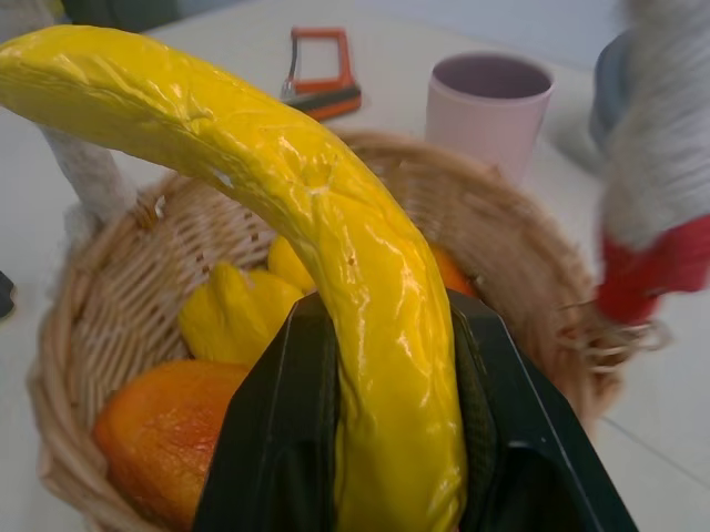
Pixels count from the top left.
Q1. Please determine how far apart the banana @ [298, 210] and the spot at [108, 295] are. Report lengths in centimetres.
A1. Approx. 14.7 centimeters

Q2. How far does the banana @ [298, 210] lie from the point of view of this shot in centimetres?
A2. Approx. 7.3 centimeters

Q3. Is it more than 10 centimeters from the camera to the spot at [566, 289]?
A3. Yes

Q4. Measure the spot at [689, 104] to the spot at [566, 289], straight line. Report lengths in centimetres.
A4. Approx. 10.8 centimeters

